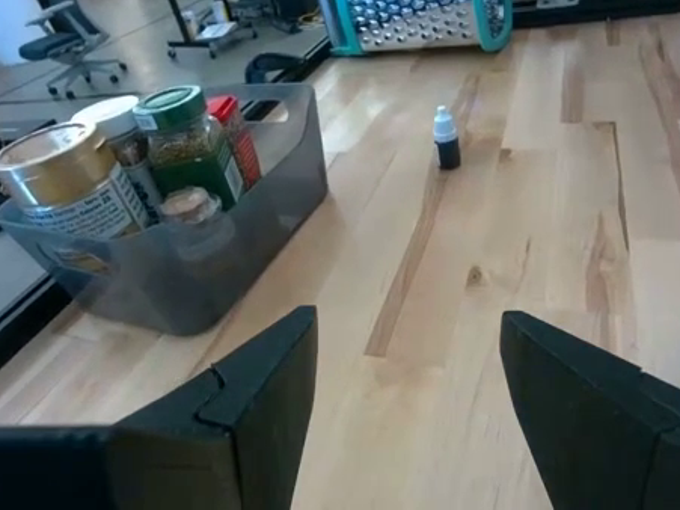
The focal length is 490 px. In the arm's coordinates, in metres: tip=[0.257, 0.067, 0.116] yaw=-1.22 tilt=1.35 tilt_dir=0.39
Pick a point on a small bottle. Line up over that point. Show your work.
Small bottle: at (444, 127)
Going straight down, the gripper lands: below the picture
Offset right in the picture ≈ 0.039 m
Offset up in the picture ≈ 0.280 m
Picture right, in the arm's axes = (cos(yaw), sin(yaw)) = (cos(-1.22), sin(-1.22)) = (0.344, -0.939)
Picture up, in the arm's axes = (-sin(yaw), cos(yaw)) = (0.939, 0.344)
Move = offset right × picture right + offset up × picture up = 0.039 × (0.344, -0.939) + 0.280 × (0.939, 0.344) = (0.276, 0.060) m
Target = tip + move = (0.257, 0.067) + (0.276, 0.060) = (0.533, 0.127) m
Length of the move = √(0.276² + 0.060²) = 0.282 m
Already lined up (within 0.02 m)? 0.282 ≥ 0.02, so no
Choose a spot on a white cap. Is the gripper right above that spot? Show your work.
White cap: at (109, 112)
Going straight down, the gripper lands: below the picture
Offset right in the picture ≈ -0.176 m
Offset up in the picture ≈ 0.225 m
Picture right, in the arm's axes = (cos(yaw), sin(yaw)) = (cos(-1.22), sin(-1.22)) = (0.344, -0.939)
Picture up, in the arm's axes = (-sin(yaw), cos(yaw)) = (0.939, 0.344)
Move = offset right × picture right + offset up × picture up = -0.176 × (0.344, -0.939) + 0.225 × (0.939, 0.344) = (0.151, 0.243) m
Target = tip + move = (0.257, 0.067) + (0.151, 0.243) = (0.408, 0.310) m
Length of the move = √(0.151² + 0.243²) = 0.286 m
Lined up (within 0.02 m)? 0.286 ≥ 0.02, so no
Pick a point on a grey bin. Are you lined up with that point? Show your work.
Grey bin: at (172, 275)
Going straight down, the gripper lands: below the picture
Offset right in the picture ≈ -0.128 m
Offset up in the picture ≈ 0.130 m
Picture right, in the arm's axes = (cos(yaw), sin(yaw)) = (cos(-1.22), sin(-1.22)) = (0.344, -0.939)
Picture up, in the arm's axes = (-sin(yaw), cos(yaw)) = (0.939, 0.344)
Move = offset right × picture right + offset up × picture up = -0.128 × (0.344, -0.939) + 0.130 × (0.939, 0.344) = (0.078, 0.165) m
Target = tip + move = (0.257, 0.067) + (0.078, 0.165) = (0.335, 0.232) m
Length of the move = √(0.078² + 0.165²) = 0.183 m
Lined up (within 0.02 m)? 0.183 ≥ 0.02, so no
